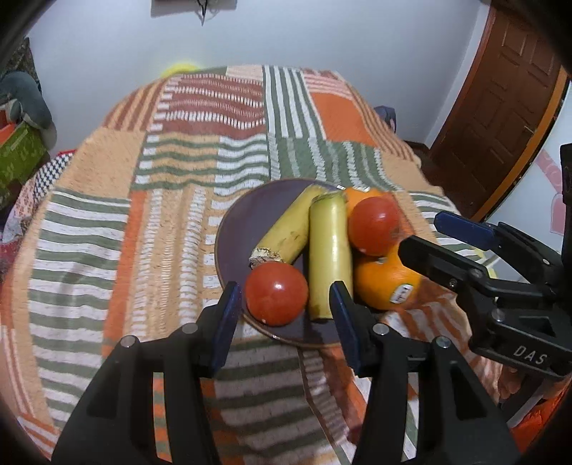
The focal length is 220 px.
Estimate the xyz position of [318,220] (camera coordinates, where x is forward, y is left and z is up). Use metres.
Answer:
(0.186, -0.027, 0.008)

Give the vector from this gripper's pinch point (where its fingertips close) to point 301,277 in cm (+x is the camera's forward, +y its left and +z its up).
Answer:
(3.4, -1.2, -0.1)

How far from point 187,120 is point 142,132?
0.07 meters

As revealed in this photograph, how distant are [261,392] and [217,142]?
1.020 feet

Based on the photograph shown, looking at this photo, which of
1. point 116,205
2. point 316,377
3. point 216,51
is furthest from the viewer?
point 216,51

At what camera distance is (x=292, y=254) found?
18.9 cm

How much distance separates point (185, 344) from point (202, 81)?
1.448 ft

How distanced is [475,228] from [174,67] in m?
1.25

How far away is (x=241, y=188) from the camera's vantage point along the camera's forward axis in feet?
0.85

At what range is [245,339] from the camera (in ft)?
0.53

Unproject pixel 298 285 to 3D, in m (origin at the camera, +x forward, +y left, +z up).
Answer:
(0.158, -0.008, -0.040)

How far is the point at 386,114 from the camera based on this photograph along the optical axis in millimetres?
1140

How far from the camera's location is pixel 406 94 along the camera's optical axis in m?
1.26

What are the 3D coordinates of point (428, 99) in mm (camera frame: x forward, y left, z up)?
(1330, -1197, 1106)

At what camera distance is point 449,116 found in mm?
1381

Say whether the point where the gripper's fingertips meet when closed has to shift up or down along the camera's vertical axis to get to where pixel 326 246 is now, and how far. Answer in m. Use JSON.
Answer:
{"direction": "up", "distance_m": 0.022}

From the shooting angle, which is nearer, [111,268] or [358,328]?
[358,328]

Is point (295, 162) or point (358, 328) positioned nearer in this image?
point (358, 328)

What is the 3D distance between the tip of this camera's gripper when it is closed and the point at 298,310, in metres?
0.04

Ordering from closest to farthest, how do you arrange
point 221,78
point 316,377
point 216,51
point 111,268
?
point 316,377 → point 111,268 → point 221,78 → point 216,51

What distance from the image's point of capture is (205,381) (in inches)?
5.00

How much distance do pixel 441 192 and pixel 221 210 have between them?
1.309ft

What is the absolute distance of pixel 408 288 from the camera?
0.15 metres

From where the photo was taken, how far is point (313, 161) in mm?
321

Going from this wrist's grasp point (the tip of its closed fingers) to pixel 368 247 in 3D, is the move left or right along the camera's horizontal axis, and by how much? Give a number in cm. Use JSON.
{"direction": "right", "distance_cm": 6.4}

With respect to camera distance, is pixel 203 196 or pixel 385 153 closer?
pixel 203 196
